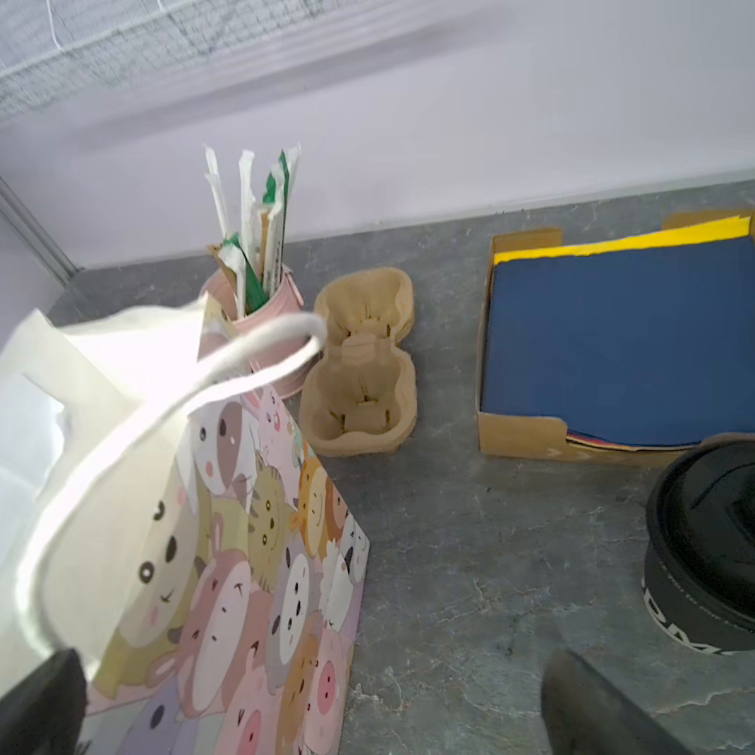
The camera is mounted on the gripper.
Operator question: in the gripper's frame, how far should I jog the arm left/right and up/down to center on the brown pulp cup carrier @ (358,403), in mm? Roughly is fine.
right: 51; down: 120
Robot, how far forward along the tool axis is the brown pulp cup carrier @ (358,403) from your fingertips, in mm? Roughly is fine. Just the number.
357
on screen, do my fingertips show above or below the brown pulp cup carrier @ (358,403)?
below
